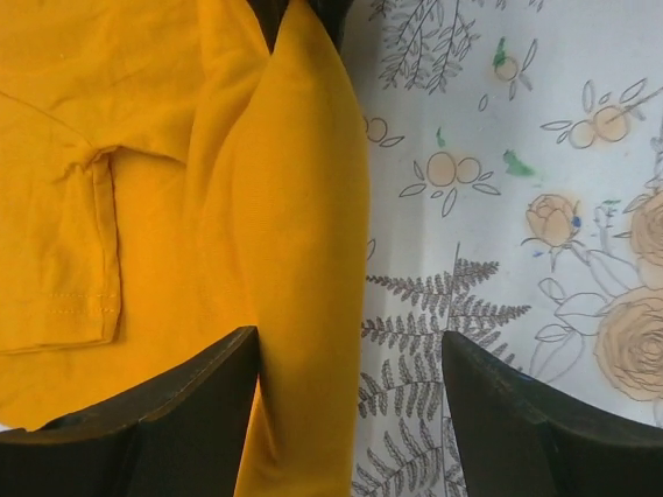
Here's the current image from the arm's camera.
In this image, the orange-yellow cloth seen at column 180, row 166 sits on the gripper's left.
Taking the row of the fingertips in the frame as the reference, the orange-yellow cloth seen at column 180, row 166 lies above it.
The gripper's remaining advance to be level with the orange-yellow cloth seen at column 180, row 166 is 6.9 cm.
